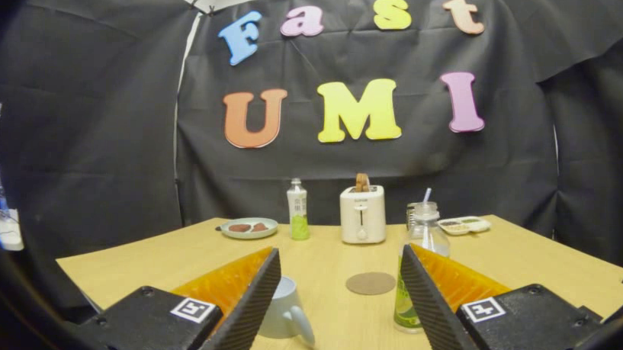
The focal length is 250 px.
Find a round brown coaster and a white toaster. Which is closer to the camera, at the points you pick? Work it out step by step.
Round brown coaster: pixel (370, 284), depth ≈ 39.8 cm
White toaster: pixel (362, 214), depth ≈ 63.7 cm
Comparison: 39.8 < 63.7
Closer to the camera: round brown coaster
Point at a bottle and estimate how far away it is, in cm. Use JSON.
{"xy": [425, 231], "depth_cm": 24.3}
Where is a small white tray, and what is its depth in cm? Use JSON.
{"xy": [464, 225], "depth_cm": 66.0}
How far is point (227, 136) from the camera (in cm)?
102.0
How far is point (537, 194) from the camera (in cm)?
75.8
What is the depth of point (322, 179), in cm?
95.6
